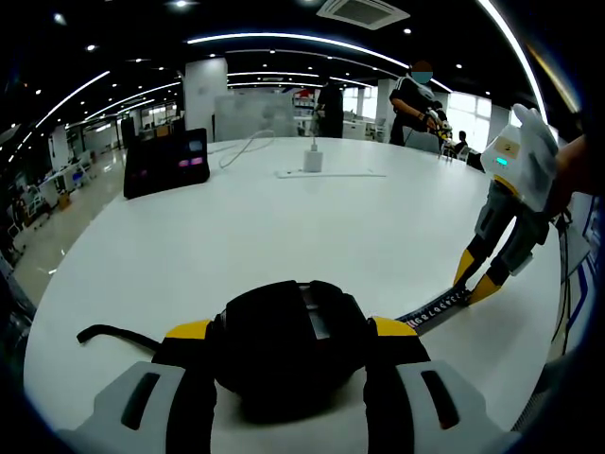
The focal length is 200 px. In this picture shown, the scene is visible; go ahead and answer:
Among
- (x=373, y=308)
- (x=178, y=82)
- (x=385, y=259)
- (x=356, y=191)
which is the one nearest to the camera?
(x=373, y=308)

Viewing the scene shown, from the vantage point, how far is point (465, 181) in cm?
66.6

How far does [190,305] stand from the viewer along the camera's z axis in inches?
6.60

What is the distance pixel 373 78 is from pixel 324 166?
6564 mm

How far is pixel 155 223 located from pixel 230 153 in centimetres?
46.8

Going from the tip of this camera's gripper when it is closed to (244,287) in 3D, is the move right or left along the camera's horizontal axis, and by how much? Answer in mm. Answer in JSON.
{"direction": "left", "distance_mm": 58}

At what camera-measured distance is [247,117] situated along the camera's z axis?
0.961m

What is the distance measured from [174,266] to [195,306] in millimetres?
72

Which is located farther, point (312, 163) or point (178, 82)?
point (178, 82)

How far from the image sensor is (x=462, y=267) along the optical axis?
16.9 centimetres

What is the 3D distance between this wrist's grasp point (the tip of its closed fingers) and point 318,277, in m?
0.097

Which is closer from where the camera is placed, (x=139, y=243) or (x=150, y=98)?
(x=139, y=243)

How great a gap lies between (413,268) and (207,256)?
0.850 ft

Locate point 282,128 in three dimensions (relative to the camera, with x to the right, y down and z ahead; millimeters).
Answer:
(-85, -576, 1032)

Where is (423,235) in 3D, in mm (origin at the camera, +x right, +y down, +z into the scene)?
(207, 9, 282)

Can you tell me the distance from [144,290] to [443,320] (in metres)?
0.329

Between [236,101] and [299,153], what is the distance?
1.998ft

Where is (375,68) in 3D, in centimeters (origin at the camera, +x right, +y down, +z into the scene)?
(215.9, -442.6, 384.2)

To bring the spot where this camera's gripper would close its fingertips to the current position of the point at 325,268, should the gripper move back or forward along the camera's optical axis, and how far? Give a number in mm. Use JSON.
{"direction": "forward", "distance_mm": 107}

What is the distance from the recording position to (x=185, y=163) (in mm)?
404

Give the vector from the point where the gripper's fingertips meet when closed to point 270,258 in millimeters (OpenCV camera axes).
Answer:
(-34, -25, 116)

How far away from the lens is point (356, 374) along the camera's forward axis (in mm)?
124

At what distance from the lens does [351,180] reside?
46.4 centimetres

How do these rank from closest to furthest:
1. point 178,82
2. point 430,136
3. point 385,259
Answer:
1. point 385,259
2. point 430,136
3. point 178,82

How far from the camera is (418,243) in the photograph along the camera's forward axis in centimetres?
26.4

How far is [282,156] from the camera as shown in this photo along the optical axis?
63.1cm

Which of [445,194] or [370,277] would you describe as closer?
[370,277]
